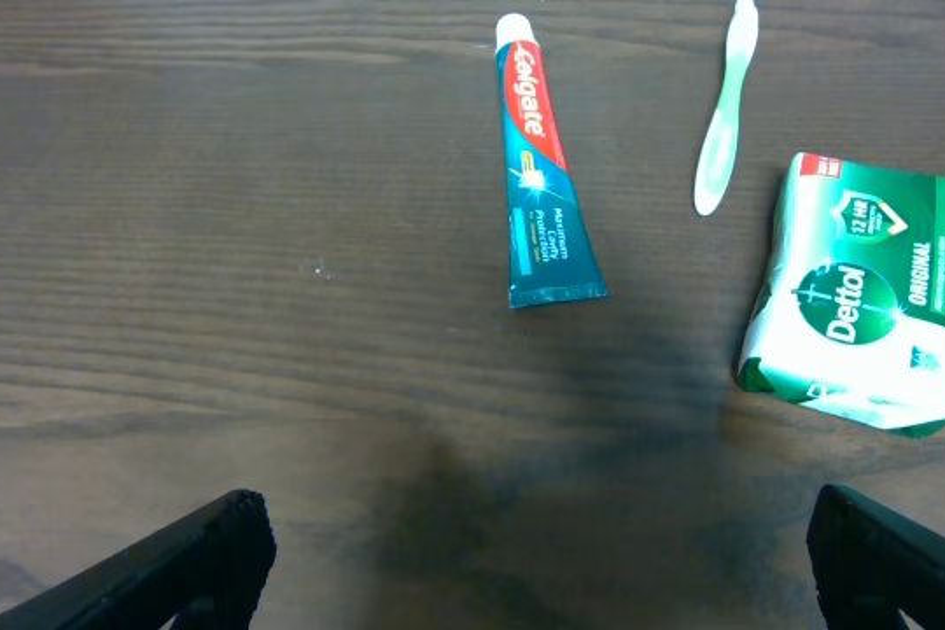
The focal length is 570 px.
> Sweeping your eyes right to left across the picture, which one do you see second, the toothpaste tube at x=538, y=167 or the toothbrush at x=723, y=105?
The toothpaste tube.
> Would the centre of the photo get closer to the toothbrush at x=723, y=105 if the toothbrush at x=723, y=105 were nudged slightly rightward?
No.
> To centre the green-and-white soap box at x=858, y=291 in the next shot, should the wrist yaw right or left?
Right.
